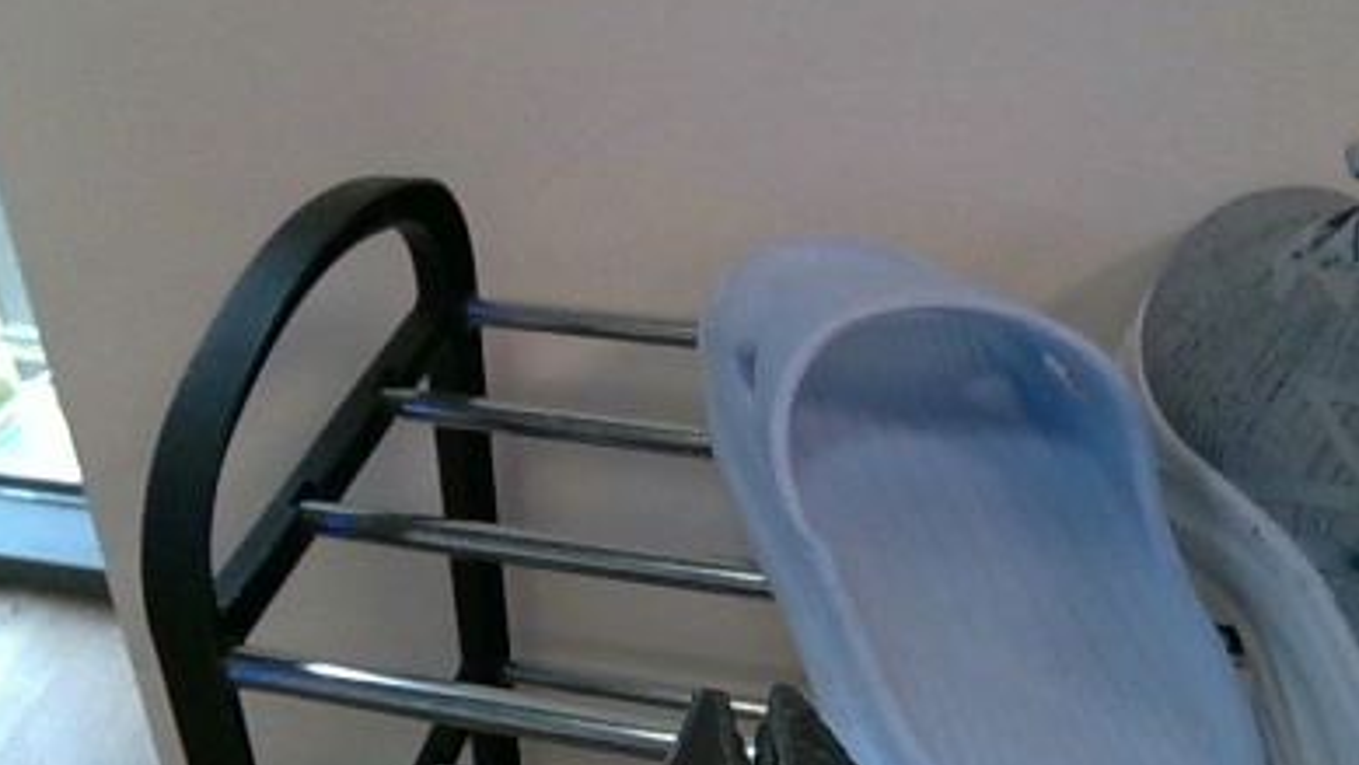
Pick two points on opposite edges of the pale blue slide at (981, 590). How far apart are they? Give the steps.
Real size ≈ 9.0 cm
Edge pixels: (804, 662), (1160, 518)
Apparent size = sqrt((1160 - 804)^2 + (662 - 518)^2) = 384 px
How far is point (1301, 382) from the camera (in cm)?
30.1
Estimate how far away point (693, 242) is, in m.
0.48
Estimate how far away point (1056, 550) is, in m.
0.33
